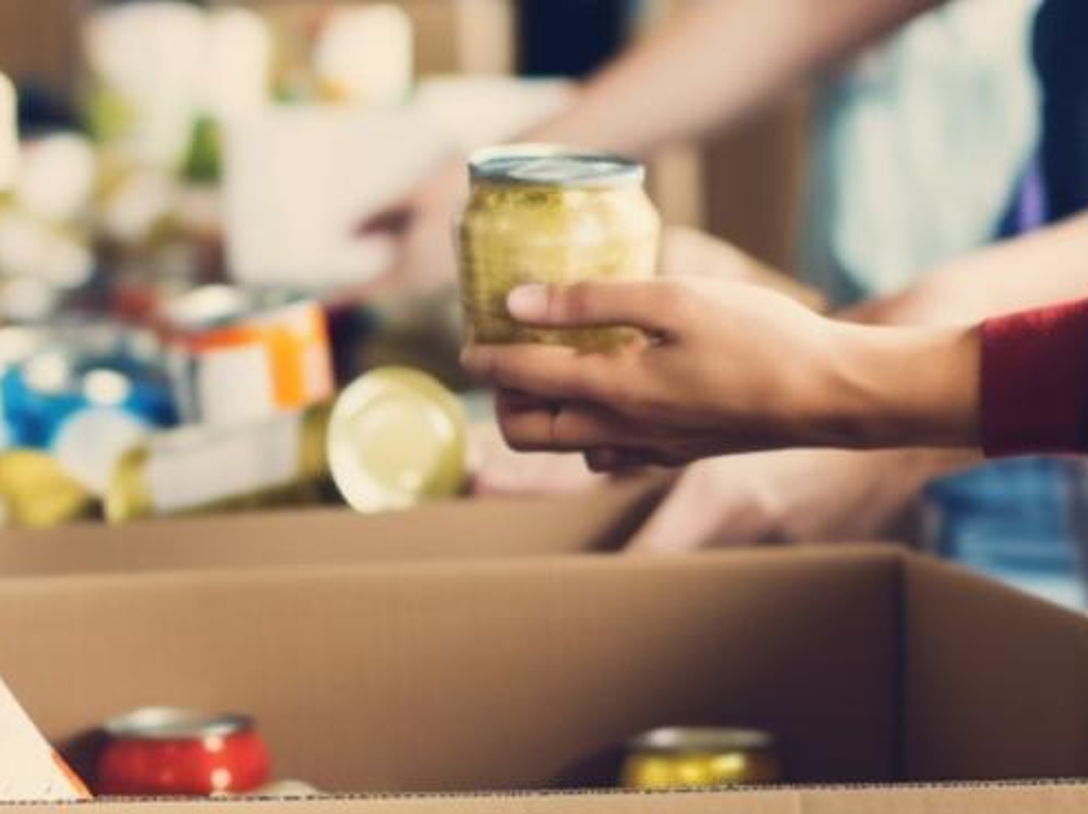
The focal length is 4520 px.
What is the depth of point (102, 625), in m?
1.884
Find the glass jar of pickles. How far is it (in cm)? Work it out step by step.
Position in the image: (552, 237)
Endpoints: (466, 301), (641, 166)
Apparent size = √((641 - 466)² + (301 - 166)²) = 221 px
Physical size ≈ 8.1 cm
Depth = focal length × physical size / apparent size = 4520 × 8.1 / 221 = 165.7 cm
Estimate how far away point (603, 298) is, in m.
1.644
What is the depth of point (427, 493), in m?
2.096
